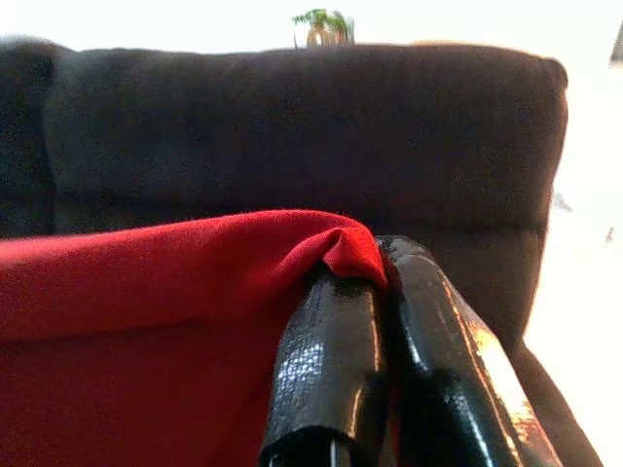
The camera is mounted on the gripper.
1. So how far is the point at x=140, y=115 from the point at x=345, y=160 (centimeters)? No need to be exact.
26 cm
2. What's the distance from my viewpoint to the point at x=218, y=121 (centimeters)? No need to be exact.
48 cm
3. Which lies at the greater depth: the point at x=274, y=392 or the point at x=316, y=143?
the point at x=316, y=143
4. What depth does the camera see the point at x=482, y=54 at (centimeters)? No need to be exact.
46 cm
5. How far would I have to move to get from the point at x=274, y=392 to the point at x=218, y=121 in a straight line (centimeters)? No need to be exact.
46 cm
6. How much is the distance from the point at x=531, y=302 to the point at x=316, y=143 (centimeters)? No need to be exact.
34 cm
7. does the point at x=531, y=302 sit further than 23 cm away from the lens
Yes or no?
yes
